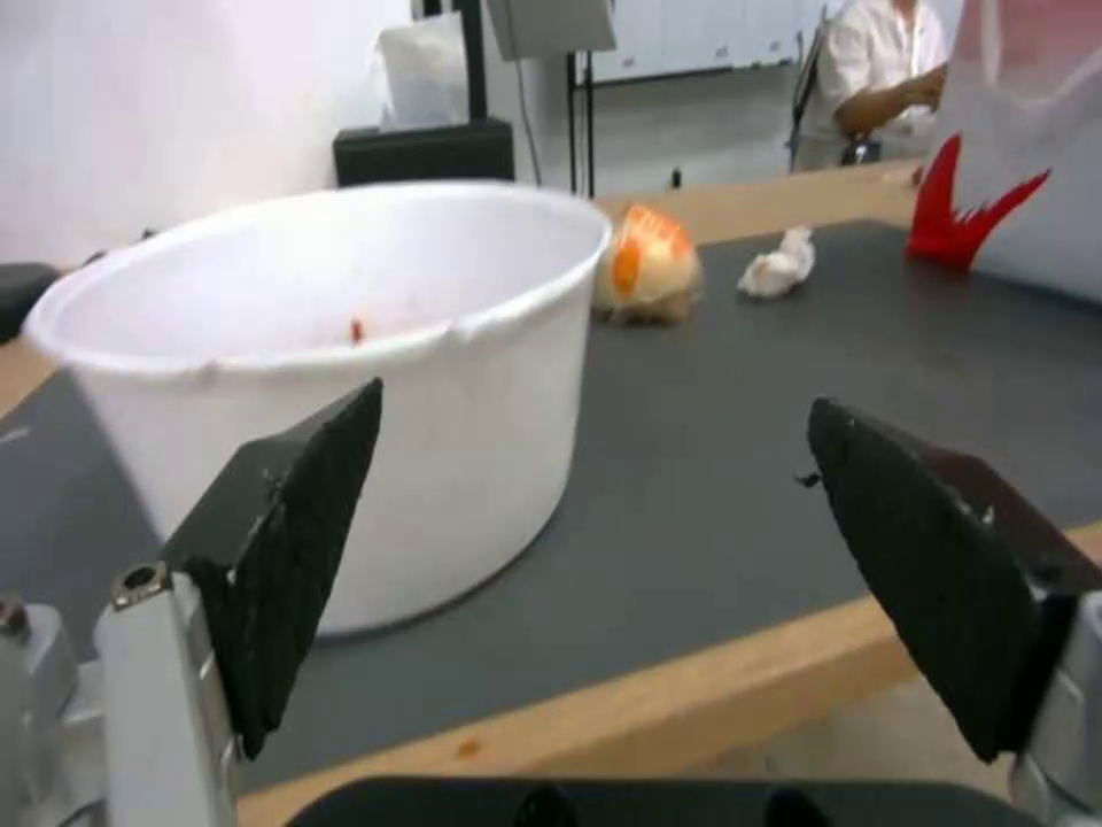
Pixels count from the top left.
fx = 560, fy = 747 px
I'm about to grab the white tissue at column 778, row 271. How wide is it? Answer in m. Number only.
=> 0.031
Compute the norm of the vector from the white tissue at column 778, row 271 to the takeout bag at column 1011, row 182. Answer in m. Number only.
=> 0.175
